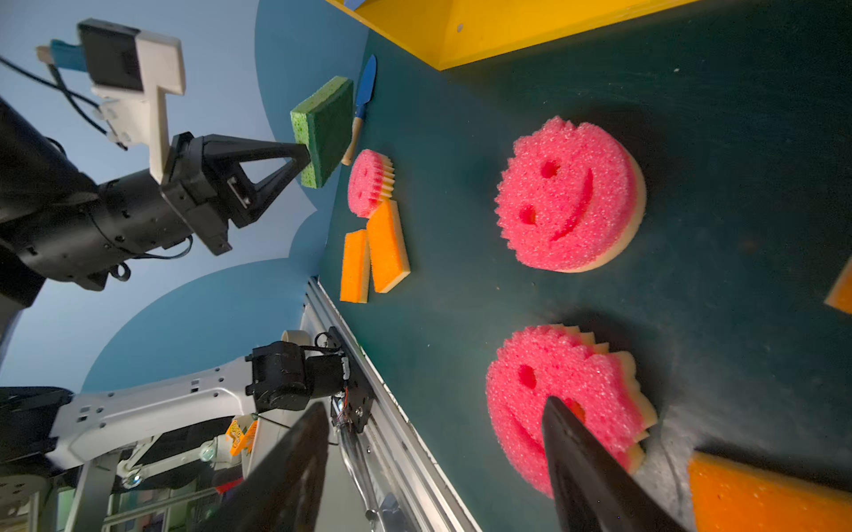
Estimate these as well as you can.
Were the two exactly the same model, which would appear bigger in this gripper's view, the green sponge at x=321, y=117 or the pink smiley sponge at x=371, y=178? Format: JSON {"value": "the green sponge"}
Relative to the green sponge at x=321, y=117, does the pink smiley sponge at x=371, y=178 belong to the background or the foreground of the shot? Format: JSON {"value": "the background"}
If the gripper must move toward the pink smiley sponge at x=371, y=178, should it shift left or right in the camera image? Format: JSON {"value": "left"}
